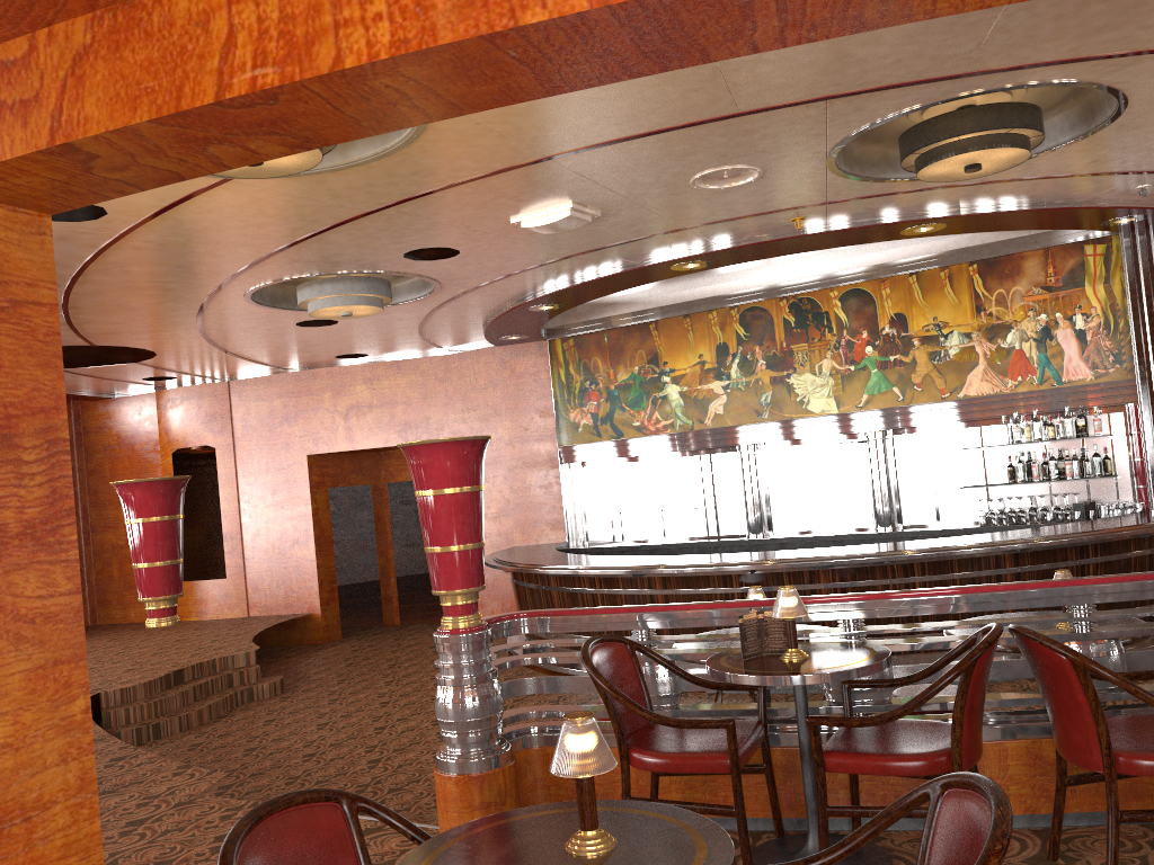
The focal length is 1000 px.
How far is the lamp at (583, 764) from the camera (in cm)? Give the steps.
Edges: (583, 711), (583, 859)
Real size ~ 28.3 cm
Size in pixels = 859 - 711 = 148 px
Depth = focal length * real size / size in pixels = 1000 * 28.3 / 148 = 191.2 cm
